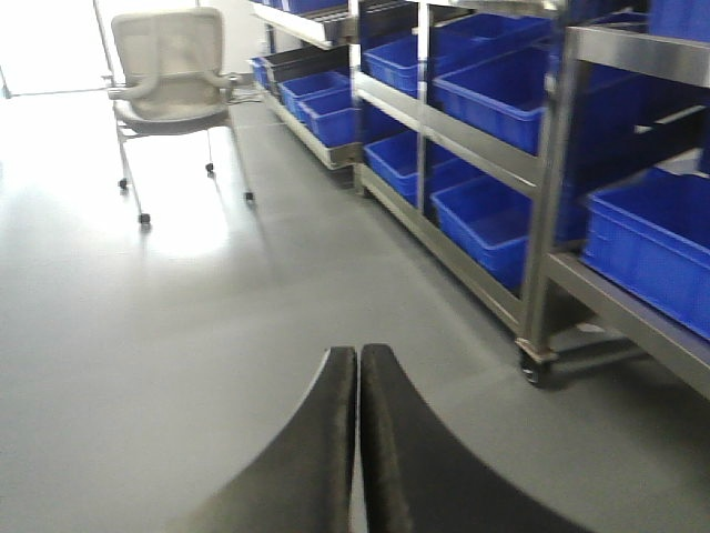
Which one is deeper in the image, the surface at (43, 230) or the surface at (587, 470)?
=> The surface at (43, 230).
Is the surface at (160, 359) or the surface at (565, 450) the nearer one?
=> The surface at (565, 450).
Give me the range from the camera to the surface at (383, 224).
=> 2.39 metres.
